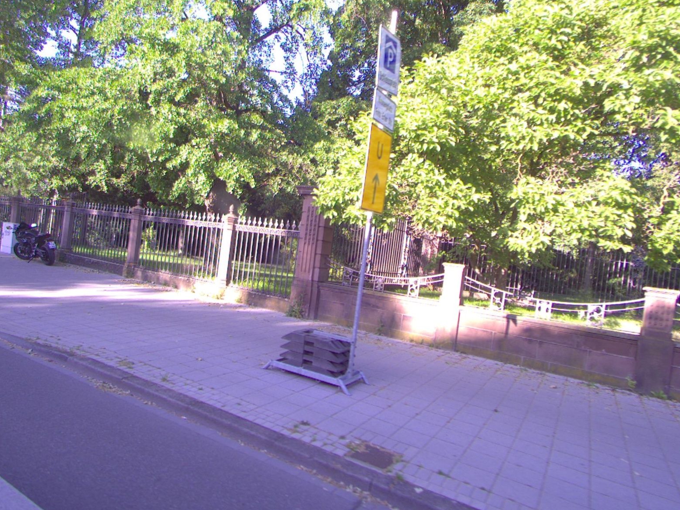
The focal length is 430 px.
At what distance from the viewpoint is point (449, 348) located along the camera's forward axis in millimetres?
7620

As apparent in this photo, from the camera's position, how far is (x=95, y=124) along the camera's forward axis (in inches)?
465

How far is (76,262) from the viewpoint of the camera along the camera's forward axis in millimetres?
13777

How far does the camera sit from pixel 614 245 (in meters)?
6.26

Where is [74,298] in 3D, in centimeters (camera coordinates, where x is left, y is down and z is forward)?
(549, 88, 881)

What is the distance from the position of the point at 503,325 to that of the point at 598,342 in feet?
4.44

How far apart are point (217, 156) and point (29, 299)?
6.03 meters

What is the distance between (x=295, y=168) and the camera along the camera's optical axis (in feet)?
38.7

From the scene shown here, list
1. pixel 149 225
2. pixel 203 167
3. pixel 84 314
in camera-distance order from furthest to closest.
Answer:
pixel 149 225
pixel 203 167
pixel 84 314

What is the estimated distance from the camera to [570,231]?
635 cm

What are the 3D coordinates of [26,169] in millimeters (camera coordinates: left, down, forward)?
(13380, -3515, 18230)

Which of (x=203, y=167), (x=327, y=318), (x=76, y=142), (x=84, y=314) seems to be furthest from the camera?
(x=76, y=142)

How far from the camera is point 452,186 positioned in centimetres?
701

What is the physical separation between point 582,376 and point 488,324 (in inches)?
60.7

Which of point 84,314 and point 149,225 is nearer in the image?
point 84,314

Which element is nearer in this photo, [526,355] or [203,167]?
[526,355]

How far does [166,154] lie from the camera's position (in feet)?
37.2

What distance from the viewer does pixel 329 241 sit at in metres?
9.26

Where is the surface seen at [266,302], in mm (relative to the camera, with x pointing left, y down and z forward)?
(1671, 1037, 9763)

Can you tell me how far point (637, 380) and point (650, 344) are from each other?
54 cm

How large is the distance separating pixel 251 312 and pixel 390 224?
12.5 feet

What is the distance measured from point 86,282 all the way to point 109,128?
178 inches

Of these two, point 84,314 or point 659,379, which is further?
point 84,314
